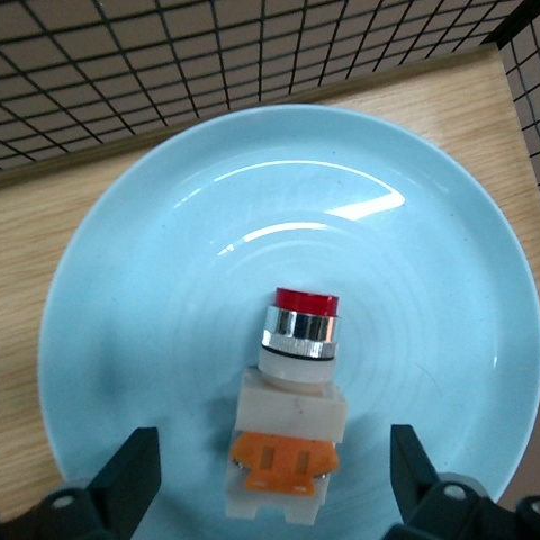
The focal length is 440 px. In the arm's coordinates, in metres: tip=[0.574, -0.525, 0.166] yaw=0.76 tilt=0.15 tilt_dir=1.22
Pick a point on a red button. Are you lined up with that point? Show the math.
Red button: pixel (294, 300)
Spot straight below the gripper: (276, 439)
Error right in the picture ≈ 0.006 m
Error up in the picture ≈ 0.054 m
Picture right, in the arm's axes = (cos(yaw), sin(yaw)) = (cos(0.76), sin(0.76)) = (0.725, 0.689)
Picture up, in the arm's axes = (-sin(yaw), cos(yaw)) = (-0.689, 0.725)
Move = error right * picture right + error up * picture up = 0.006 * (0.725, 0.689) + 0.054 * (-0.689, 0.725) = (-0.033, 0.043) m
Goal = tip + move = (0.574, -0.525) + (-0.033, 0.043) = (0.541, -0.482) m
Length of the move = sqrt((-0.033)^2 + 0.043^2) = 0.054 m
Lined up (within 0.02 m)? 0.054 >= 0.02, so no
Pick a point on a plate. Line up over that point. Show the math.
Plate: pixel (314, 197)
Spot straight below the gripper: (276, 439)
Error right in the picture ≈ 0.017 m
Error up in the picture ≈ 0.092 m
Picture right, in the arm's axes = (cos(yaw), sin(yaw)) = (cos(0.76), sin(0.76)) = (0.725, 0.689)
Picture up, in the arm's axes = (-sin(yaw), cos(yaw)) = (-0.689, 0.725)
Move = error right * picture right + error up * picture up = 0.017 * (0.725, 0.689) + 0.092 * (-0.689, 0.725) = (-0.051, 0.078) m
Goal = tip + move = (0.574, -0.525) + (-0.051, 0.078) = (0.523, -0.447) m
Length of the move = sqrt((-0.051)^2 + 0.078^2) = 0.093 m
Lined up to begin with (within 0.02 m)? 0.093 >= 0.02, so no
